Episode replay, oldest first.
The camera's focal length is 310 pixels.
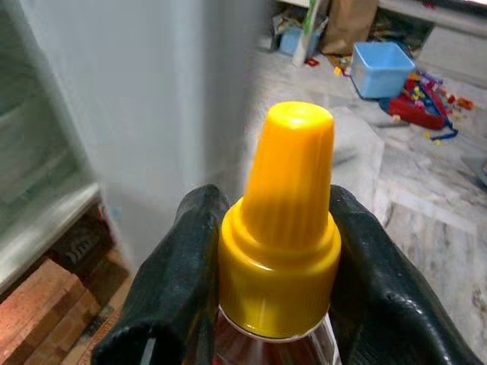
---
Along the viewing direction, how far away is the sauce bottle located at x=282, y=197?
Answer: 2 inches
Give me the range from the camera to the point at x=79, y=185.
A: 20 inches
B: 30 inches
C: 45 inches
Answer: B
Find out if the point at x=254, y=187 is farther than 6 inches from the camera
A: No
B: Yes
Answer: A
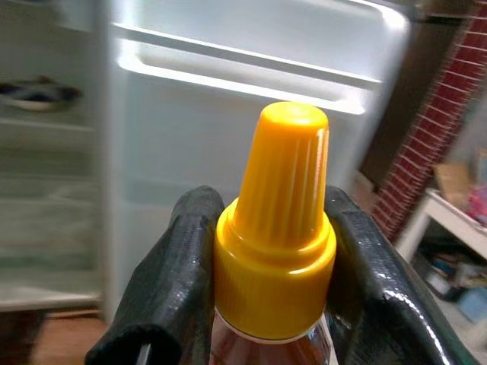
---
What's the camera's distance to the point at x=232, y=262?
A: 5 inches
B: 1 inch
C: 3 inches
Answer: C
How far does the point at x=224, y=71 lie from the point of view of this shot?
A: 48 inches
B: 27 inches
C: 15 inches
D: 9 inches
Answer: C
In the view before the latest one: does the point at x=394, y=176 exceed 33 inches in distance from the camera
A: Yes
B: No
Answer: A
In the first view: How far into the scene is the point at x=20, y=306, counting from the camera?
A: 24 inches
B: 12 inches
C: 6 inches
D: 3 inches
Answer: A
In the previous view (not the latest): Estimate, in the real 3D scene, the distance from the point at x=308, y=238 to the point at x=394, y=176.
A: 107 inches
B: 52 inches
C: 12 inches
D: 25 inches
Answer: B
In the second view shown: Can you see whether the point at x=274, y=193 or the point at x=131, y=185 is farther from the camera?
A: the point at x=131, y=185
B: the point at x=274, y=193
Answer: A
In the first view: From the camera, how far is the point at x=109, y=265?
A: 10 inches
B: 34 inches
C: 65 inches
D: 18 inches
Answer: B
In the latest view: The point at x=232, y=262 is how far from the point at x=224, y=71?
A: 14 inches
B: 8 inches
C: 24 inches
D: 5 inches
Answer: A
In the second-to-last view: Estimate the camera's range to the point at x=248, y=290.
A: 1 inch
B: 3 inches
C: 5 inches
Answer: B
